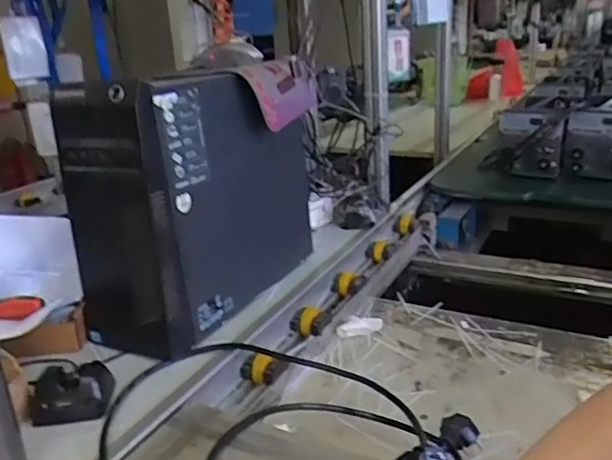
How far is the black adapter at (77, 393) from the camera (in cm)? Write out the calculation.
Edges: (30, 398), (114, 388)
Physical size ~ 10.4 cm
Apparent size = sqrt((114 - 30)**2 + (398 - 388)**2) = 85 px
Focal length ~ 580 px
Depth = focal length * physical size / apparent size = 580 * 10.4 / 85 = 71.0 cm
